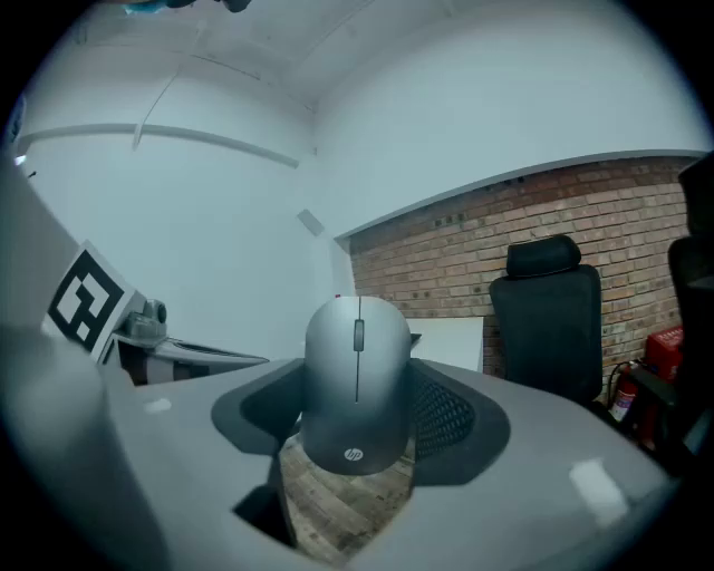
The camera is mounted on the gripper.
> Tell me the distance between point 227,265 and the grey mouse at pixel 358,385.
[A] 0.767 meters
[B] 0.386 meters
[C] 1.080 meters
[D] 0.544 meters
C
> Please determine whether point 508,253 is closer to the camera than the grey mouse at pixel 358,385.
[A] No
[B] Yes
A
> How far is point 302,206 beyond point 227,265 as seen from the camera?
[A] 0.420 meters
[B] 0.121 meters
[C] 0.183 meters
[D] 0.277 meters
A
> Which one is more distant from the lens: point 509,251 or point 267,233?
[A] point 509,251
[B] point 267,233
B
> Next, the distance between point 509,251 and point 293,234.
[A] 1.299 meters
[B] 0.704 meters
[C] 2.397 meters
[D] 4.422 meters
A
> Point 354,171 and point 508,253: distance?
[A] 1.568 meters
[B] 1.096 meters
B
